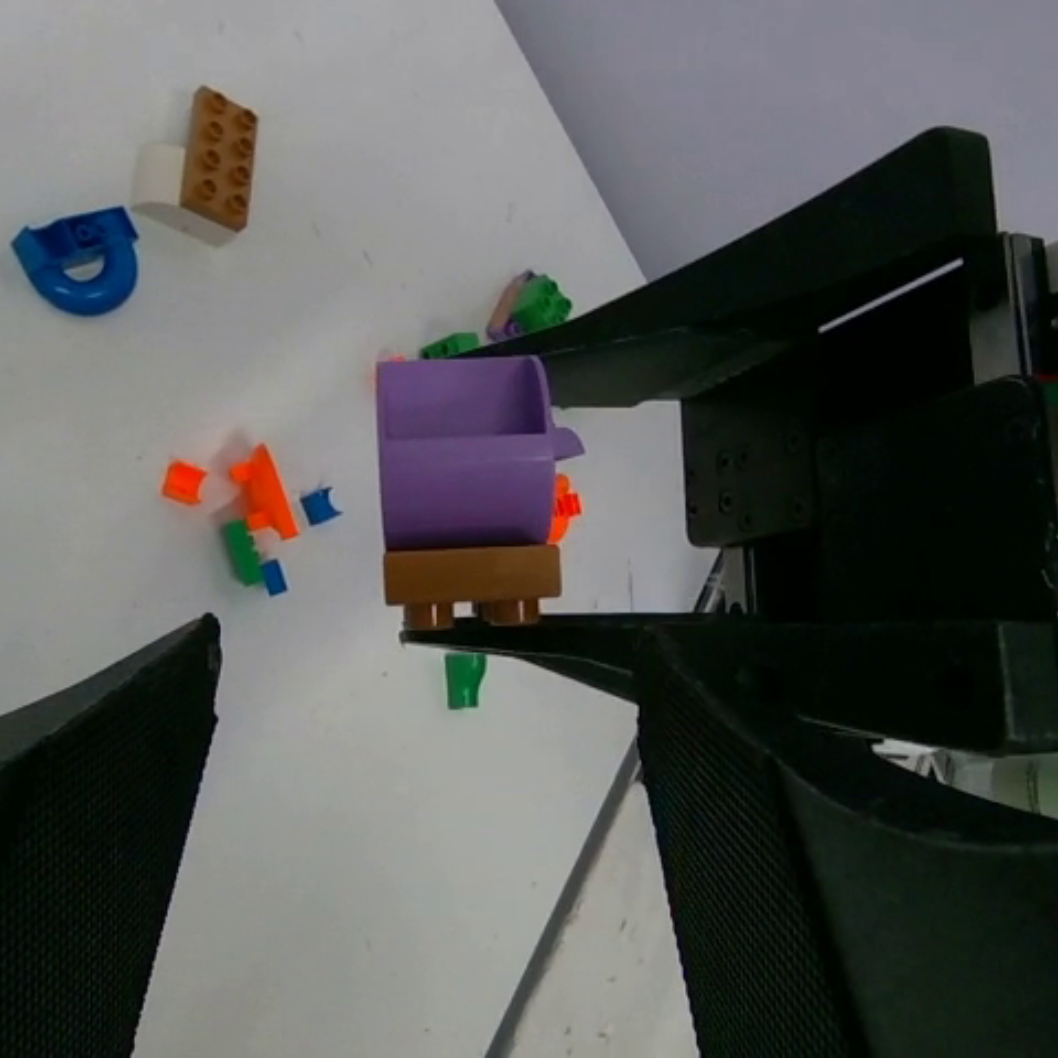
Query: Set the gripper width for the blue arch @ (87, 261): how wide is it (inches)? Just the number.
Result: 1.8
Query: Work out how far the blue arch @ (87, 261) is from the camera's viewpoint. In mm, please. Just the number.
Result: 381
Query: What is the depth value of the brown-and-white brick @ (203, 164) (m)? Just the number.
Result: 0.405
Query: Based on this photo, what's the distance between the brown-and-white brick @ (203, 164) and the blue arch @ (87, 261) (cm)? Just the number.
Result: 7.4
